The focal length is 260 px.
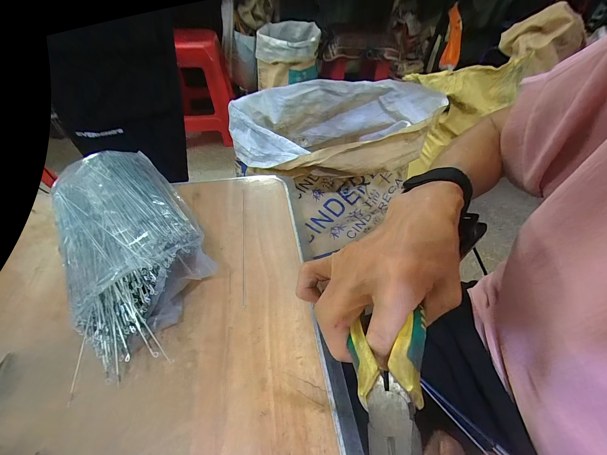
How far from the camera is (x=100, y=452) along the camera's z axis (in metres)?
0.176

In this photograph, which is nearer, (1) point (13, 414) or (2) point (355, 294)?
(2) point (355, 294)

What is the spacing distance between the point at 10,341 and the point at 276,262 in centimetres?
23.8

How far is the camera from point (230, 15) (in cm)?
150.0

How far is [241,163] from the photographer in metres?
0.470

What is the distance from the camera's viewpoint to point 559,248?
21.3cm

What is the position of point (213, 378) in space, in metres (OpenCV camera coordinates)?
(-0.073, 0.123, 0.207)

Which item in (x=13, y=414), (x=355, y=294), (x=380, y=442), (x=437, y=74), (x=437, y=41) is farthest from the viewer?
(x=437, y=41)

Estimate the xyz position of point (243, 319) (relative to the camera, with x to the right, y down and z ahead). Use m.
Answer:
(-0.056, 0.086, 0.240)

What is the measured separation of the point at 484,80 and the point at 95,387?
47.93 inches

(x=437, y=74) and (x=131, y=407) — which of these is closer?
(x=131, y=407)

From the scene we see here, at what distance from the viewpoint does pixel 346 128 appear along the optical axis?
0.647 metres

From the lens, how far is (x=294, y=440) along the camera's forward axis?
0.608 ft

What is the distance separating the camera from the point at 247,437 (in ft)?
0.603

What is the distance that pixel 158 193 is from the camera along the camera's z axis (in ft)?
0.942

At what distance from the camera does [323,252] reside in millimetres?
601

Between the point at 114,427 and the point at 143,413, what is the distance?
19 mm

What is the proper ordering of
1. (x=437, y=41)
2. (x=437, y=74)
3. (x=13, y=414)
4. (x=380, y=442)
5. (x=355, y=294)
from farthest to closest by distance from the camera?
(x=437, y=41)
(x=437, y=74)
(x=13, y=414)
(x=355, y=294)
(x=380, y=442)

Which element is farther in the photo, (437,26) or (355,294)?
(437,26)

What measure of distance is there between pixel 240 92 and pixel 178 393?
2028mm

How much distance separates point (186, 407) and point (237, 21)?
78.39 inches

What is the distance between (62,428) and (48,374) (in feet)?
0.153

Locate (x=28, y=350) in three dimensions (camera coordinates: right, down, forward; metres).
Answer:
(-0.232, 0.104, 0.215)
